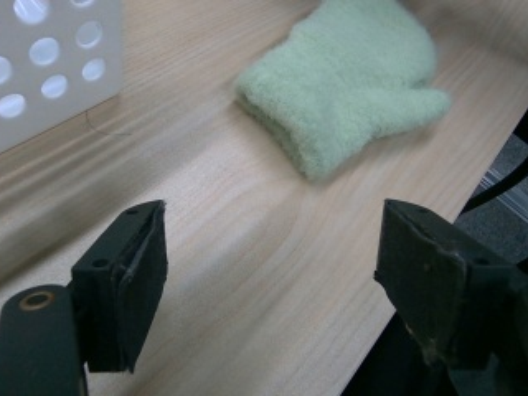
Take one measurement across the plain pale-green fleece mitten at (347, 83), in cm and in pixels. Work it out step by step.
True size ~ 6.9 cm
Edges: (295, 24), (392, 134)
Apparent size = sqrt((392 - 295)**2 + (134 - 24)**2) = 147 px
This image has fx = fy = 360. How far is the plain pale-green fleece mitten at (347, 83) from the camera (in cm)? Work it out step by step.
Distance = focal length * true size / apparent size = 360 * 6.9 / 147 = 16.9 cm
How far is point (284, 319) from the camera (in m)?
0.123
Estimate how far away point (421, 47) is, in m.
0.182
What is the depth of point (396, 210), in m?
0.089
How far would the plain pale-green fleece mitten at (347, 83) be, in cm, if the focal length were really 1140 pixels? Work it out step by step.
Distance = focal length * true size / apparent size = 1140 * 6.9 / 147 = 53.5 cm
